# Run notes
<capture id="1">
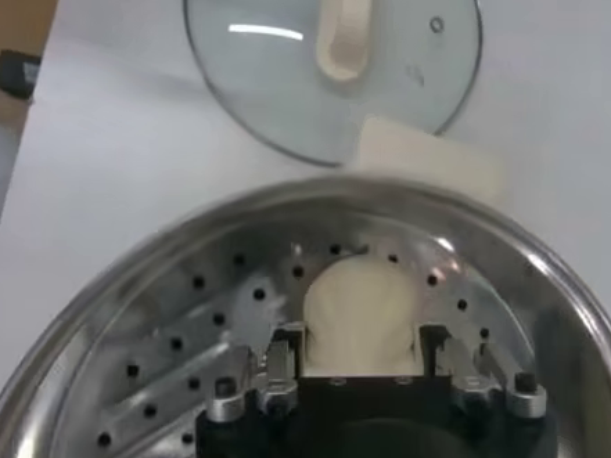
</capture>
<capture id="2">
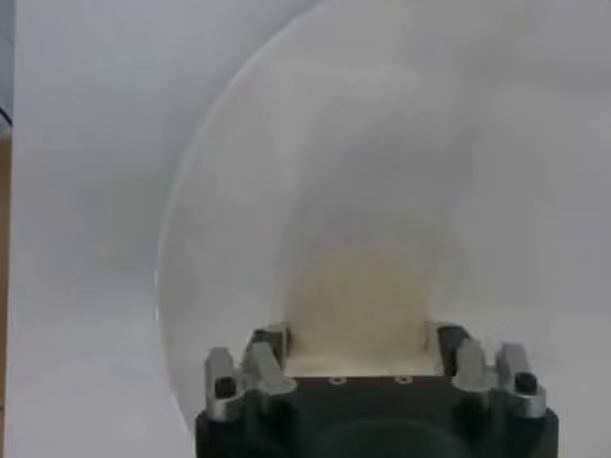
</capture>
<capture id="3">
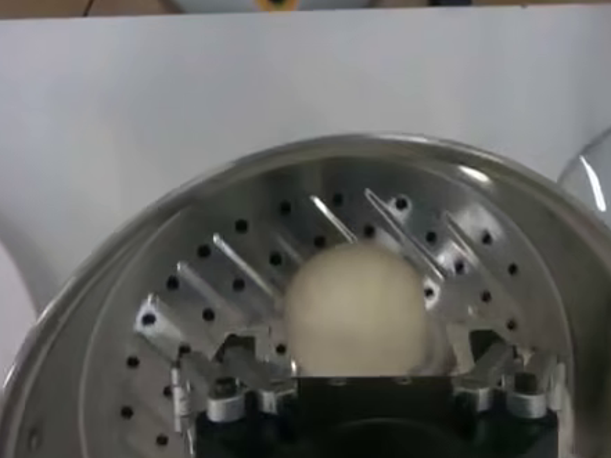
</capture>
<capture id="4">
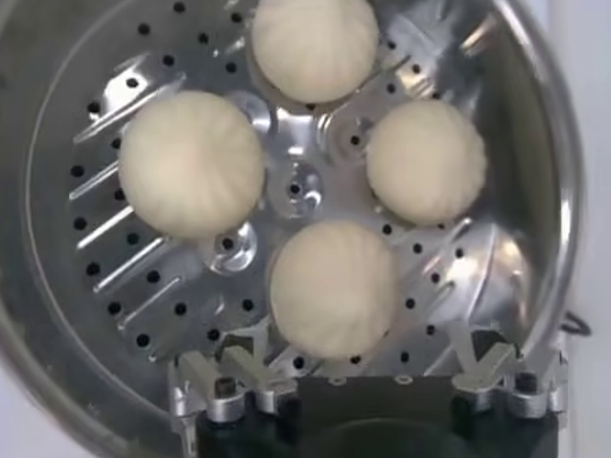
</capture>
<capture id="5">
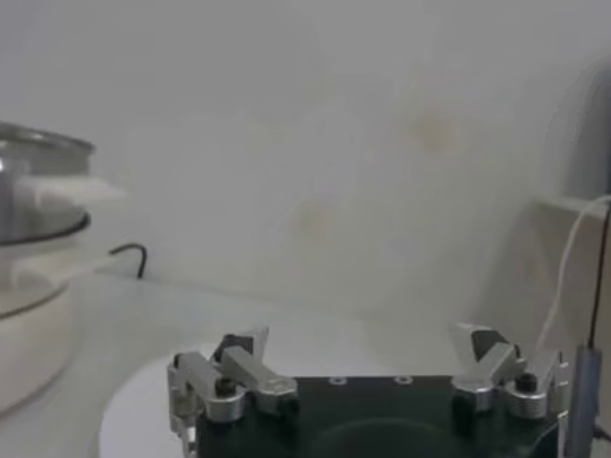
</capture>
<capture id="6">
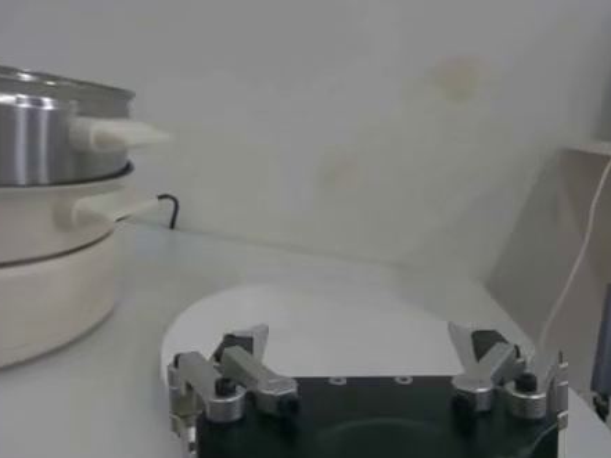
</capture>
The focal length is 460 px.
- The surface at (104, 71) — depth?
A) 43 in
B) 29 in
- B) 29 in
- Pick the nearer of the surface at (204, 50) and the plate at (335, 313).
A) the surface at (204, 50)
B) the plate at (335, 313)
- B) the plate at (335, 313)
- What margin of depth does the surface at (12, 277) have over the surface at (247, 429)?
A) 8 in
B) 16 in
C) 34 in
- A) 8 in
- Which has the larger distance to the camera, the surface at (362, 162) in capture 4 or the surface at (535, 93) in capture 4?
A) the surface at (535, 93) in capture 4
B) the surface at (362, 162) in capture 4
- B) the surface at (362, 162) in capture 4
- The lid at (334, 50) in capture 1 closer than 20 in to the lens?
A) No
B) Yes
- B) Yes
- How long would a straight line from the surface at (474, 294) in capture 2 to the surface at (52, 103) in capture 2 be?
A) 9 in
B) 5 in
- A) 9 in
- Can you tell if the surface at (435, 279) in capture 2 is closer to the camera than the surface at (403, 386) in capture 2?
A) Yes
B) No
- B) No
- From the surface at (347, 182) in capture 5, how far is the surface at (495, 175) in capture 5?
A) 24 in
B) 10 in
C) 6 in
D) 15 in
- B) 10 in
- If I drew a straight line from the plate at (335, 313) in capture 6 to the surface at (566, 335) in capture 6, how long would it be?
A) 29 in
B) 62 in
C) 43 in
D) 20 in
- D) 20 in
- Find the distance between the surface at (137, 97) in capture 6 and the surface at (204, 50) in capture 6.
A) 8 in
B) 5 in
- B) 5 in
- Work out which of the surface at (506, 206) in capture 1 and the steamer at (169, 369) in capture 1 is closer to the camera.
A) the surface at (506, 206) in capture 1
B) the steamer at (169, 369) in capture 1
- B) the steamer at (169, 369) in capture 1
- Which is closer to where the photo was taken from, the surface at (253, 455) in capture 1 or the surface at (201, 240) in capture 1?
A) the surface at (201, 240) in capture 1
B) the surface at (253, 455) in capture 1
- B) the surface at (253, 455) in capture 1
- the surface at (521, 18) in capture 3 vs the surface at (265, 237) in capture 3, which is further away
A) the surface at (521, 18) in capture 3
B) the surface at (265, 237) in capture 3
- A) the surface at (521, 18) in capture 3
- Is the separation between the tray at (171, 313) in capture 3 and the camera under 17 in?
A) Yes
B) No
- A) Yes
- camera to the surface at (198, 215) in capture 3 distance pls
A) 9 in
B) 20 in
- A) 9 in
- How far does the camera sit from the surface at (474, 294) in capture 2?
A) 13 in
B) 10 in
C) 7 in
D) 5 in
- B) 10 in
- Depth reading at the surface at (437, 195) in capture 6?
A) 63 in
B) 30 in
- B) 30 in
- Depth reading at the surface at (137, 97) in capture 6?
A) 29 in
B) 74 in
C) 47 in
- A) 29 in
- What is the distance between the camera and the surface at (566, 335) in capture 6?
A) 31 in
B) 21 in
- A) 31 in
